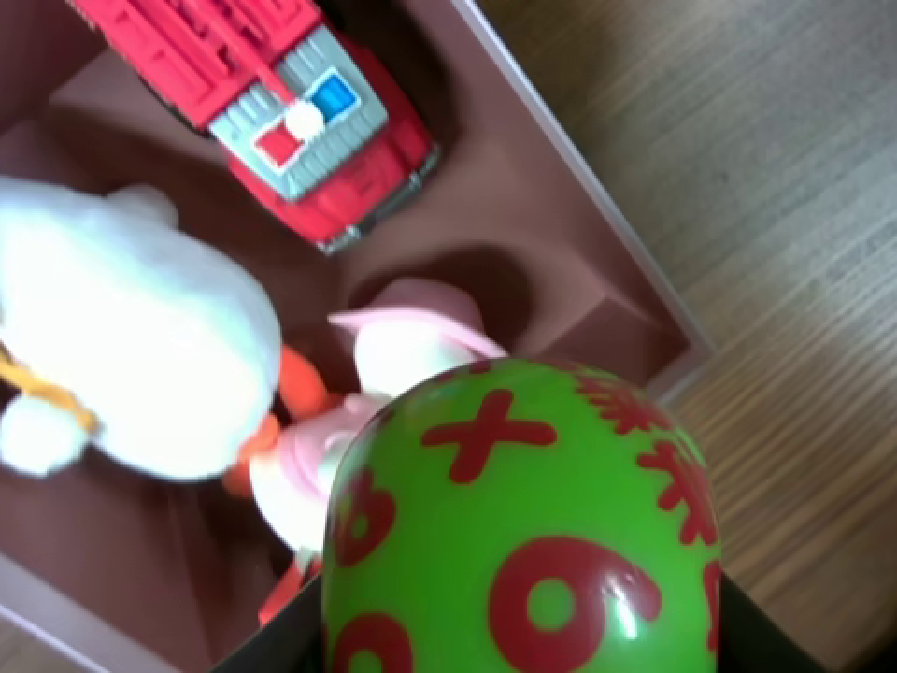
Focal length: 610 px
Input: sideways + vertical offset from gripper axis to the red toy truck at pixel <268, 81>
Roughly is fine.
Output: 7 cm left, then 6 cm up
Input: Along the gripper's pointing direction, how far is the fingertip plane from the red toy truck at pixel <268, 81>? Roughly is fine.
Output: 9 cm
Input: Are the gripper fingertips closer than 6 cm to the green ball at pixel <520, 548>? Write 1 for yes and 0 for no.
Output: 1
